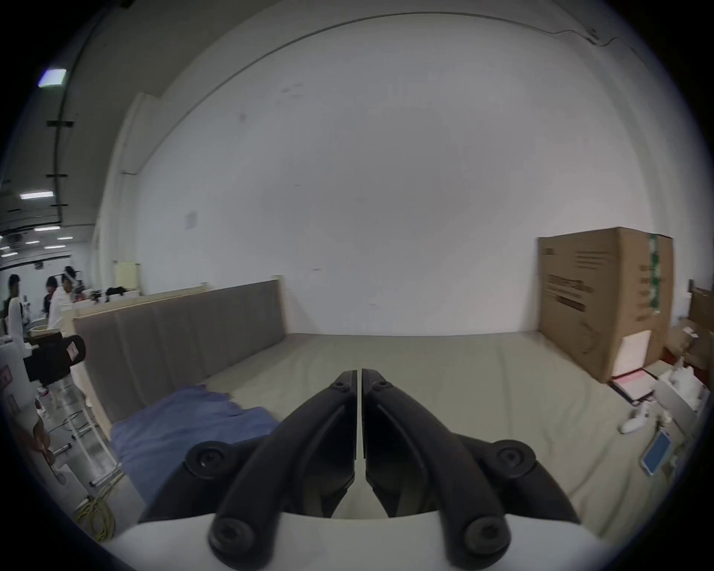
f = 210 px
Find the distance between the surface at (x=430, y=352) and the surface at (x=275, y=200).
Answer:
About 1.278 m
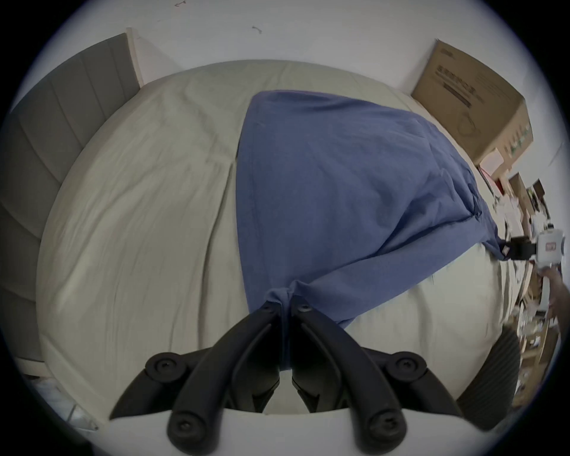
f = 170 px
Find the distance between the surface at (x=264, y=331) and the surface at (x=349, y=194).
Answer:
About 0.169 m
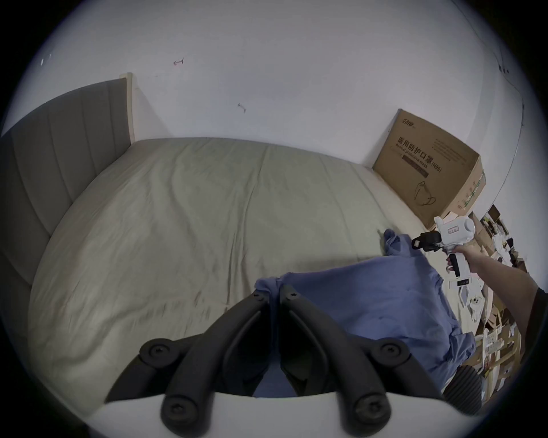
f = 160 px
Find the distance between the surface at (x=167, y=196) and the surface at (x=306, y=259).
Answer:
About 0.363 m
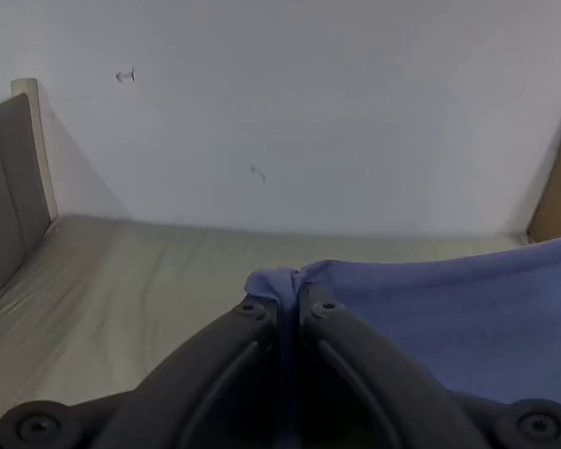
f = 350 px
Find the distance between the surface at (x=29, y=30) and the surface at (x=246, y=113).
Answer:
About 0.597 m
